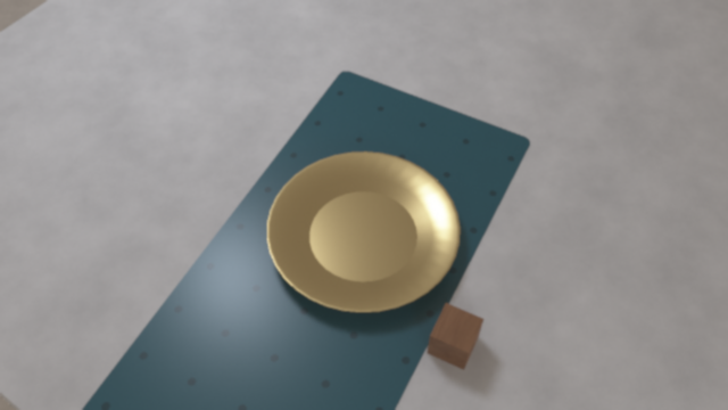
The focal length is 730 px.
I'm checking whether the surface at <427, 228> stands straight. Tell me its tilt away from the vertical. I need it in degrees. 67 degrees
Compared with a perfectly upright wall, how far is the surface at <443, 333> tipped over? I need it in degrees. 89 degrees
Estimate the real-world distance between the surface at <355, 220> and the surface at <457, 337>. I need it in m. 0.18 meters
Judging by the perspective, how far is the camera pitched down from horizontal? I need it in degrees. 54 degrees
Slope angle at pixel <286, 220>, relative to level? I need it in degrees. 23 degrees
